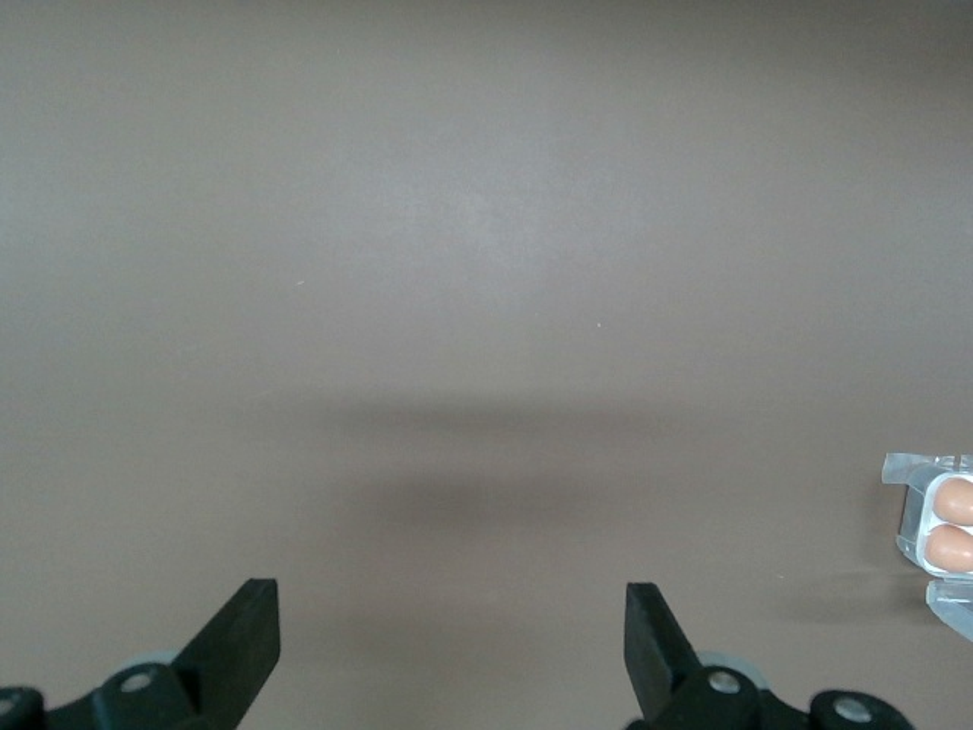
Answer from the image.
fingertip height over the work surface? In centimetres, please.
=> 38.5
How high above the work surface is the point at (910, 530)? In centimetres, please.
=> 1.5
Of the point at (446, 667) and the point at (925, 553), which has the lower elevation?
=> point at (446, 667)
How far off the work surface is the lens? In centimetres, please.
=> 54.0
